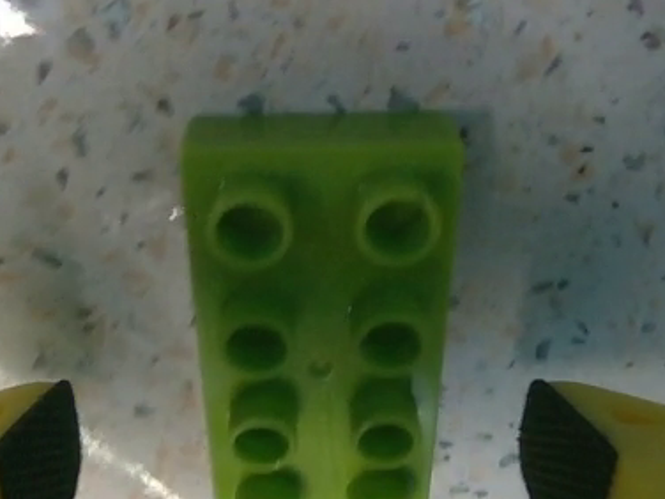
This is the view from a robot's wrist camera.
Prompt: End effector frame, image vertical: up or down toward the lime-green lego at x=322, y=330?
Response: up

